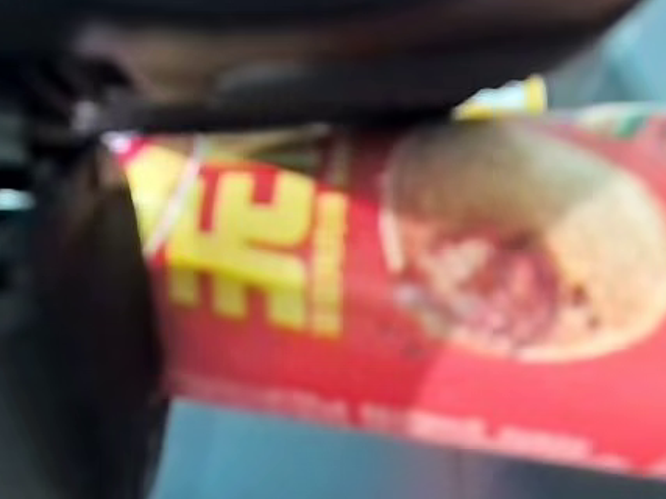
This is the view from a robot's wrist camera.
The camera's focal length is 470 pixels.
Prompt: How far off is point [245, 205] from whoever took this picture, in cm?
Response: I'd say 7.4 centimeters.

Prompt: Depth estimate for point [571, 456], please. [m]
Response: Close to 0.081 meters.

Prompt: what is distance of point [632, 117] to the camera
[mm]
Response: Roughly 80 millimeters from the viewpoint.

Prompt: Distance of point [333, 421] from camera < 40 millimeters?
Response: No

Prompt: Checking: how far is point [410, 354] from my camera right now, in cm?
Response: About 7.5 centimeters from the camera.

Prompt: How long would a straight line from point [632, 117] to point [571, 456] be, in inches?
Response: Approximately 2.2 inches.

